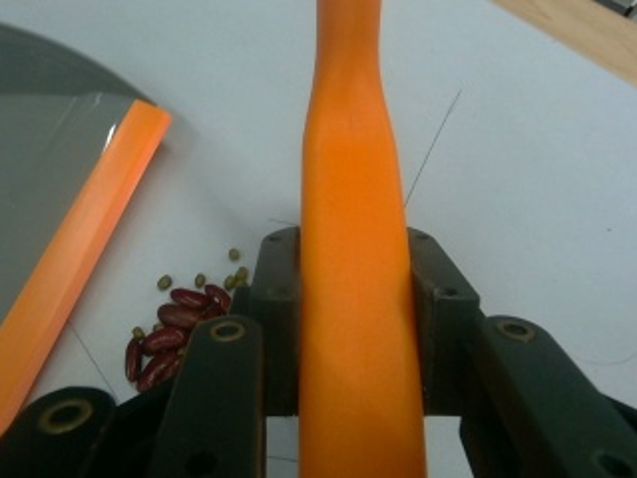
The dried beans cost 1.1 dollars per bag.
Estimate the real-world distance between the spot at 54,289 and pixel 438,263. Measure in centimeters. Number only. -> 13.7
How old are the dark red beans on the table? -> Can't tell from the photo
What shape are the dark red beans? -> They are elongated ovals with rounded ends.
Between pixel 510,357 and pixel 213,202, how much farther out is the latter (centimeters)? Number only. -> 12.3
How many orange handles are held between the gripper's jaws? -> Just one
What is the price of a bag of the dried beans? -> A bag of the dried beans costs 1.1 dollars.
